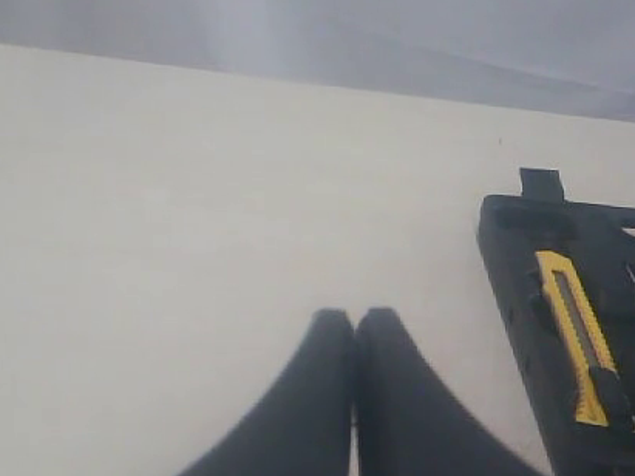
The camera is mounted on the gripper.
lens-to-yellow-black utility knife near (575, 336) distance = 38.5 cm
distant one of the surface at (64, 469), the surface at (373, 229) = the surface at (373, 229)
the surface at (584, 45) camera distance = 109.7 cm
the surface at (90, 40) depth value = 101.1 cm
